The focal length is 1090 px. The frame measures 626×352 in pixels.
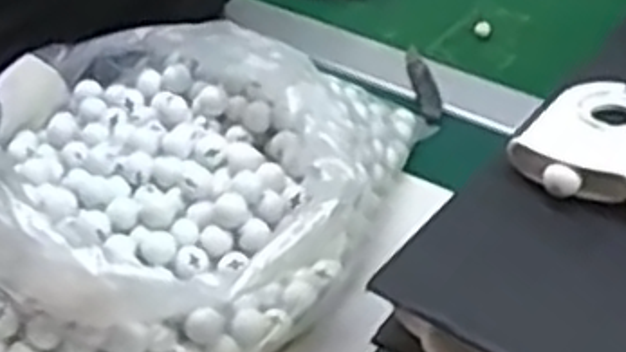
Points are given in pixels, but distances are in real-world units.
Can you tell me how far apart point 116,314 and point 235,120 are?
162mm

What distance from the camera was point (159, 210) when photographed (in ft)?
1.73

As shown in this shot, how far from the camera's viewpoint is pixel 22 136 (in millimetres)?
601

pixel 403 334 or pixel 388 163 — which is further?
pixel 388 163

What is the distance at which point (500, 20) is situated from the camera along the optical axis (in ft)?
2.47

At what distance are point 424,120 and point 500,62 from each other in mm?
95

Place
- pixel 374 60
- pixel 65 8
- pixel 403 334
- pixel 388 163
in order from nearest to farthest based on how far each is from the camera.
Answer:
1. pixel 403 334
2. pixel 388 163
3. pixel 65 8
4. pixel 374 60

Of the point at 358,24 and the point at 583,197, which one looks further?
the point at 358,24

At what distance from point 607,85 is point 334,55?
0.31 meters

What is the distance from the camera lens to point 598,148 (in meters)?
0.49

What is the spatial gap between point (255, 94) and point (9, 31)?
0.17 metres

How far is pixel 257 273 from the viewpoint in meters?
0.47

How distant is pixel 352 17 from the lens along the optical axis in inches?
31.89

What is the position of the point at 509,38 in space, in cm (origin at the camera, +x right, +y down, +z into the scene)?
(13.4, -9.3, 74.5)

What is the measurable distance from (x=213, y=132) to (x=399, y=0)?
0.28m

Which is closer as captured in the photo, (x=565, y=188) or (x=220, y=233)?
(x=565, y=188)

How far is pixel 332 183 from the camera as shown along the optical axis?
0.49m

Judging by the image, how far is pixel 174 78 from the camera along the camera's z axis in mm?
611

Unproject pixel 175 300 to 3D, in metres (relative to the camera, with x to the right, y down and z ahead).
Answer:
(-0.060, 0.054, 0.471)

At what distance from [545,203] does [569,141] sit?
35mm

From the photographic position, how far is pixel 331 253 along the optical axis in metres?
0.51

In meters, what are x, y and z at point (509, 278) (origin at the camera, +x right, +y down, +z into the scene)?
(0.083, 0.043, 0.457)

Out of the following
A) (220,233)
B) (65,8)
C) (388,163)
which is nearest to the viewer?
(220,233)
